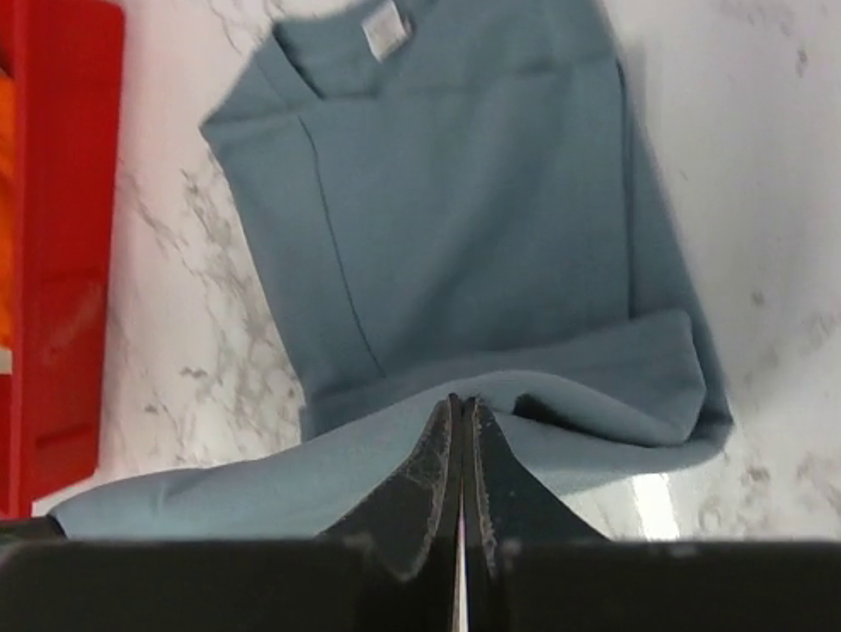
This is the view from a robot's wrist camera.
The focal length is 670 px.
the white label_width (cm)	2.2
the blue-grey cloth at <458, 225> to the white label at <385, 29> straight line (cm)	11.5
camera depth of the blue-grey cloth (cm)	34.8
